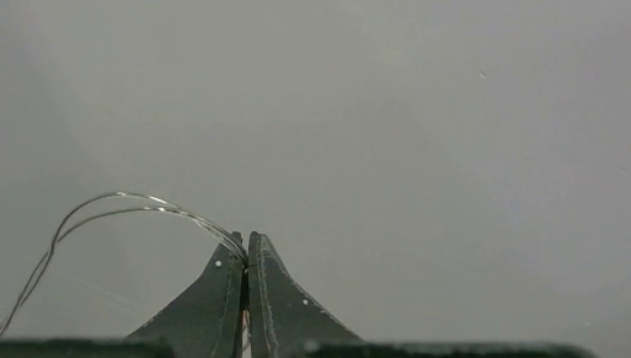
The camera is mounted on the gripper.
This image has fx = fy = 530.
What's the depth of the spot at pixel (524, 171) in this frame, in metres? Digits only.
0.389
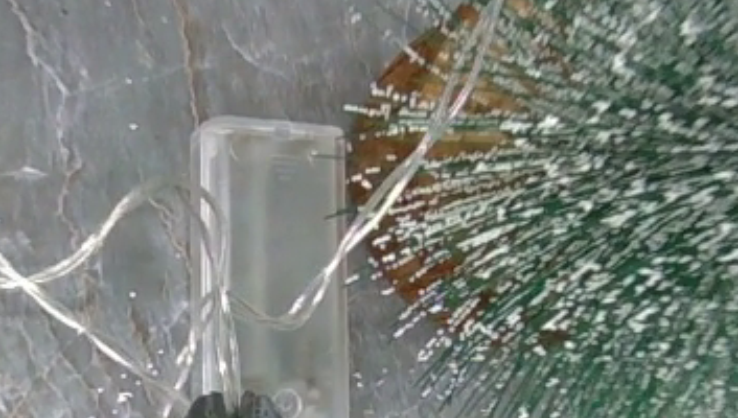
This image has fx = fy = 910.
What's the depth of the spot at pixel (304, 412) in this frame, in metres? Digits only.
0.198
